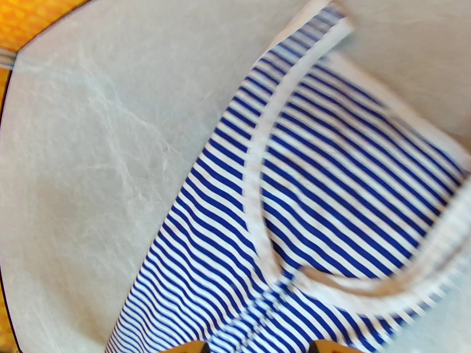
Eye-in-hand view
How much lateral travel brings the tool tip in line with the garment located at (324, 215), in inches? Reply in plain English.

The side offset from the fingertips to the garment works out to 2.0 inches right.

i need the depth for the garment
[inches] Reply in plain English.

The camera sees the garment at a depth of 7.8 inches.

